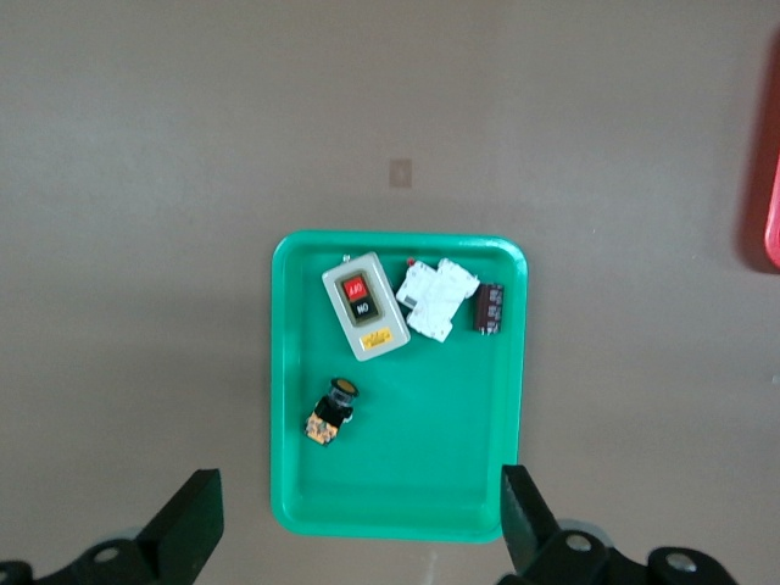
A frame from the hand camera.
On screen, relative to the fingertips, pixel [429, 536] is lower.
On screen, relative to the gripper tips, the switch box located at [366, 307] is higher.
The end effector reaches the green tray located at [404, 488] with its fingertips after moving 21 mm right, 185 mm down and 355 mm forward.
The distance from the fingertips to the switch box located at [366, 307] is 303 mm.
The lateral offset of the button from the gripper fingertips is 57 mm left.
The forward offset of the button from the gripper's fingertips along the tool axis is 329 mm.
